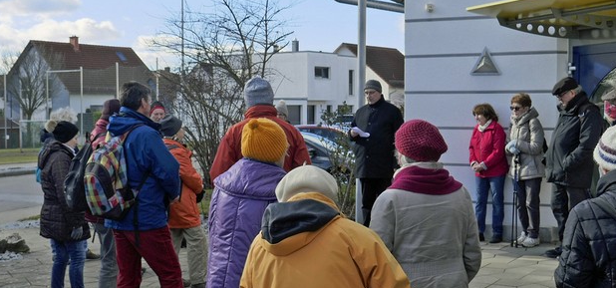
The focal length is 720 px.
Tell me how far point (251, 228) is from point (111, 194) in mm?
1540

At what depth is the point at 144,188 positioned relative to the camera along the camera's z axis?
16.7 feet

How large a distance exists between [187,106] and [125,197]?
9085 millimetres

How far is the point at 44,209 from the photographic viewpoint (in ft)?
20.6

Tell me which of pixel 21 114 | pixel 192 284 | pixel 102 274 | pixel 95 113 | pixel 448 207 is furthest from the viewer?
pixel 21 114

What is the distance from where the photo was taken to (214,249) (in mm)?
3982

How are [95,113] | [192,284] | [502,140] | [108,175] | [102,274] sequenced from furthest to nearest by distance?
[95,113]
[502,140]
[192,284]
[102,274]
[108,175]

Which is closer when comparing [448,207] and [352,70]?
[448,207]

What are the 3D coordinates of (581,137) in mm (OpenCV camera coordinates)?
(2857, -73, 7596)

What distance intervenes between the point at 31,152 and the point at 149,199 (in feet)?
137

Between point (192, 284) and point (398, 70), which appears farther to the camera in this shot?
point (398, 70)

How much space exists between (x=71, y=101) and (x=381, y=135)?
52.3m

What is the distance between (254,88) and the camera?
537 cm

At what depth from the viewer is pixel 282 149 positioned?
3982 mm

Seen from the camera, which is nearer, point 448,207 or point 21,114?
point 448,207

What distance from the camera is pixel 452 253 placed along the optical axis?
147 inches

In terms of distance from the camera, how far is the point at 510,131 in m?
8.96

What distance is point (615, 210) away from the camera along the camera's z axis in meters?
3.03

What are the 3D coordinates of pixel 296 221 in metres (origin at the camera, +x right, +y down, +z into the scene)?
(-0.05, 0.31, 2.83)

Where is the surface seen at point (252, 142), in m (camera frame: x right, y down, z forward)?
(-0.30, -0.01, 3.93)

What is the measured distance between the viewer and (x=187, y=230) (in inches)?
275

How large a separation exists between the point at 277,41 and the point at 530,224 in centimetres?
664

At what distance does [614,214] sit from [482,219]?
20.6ft
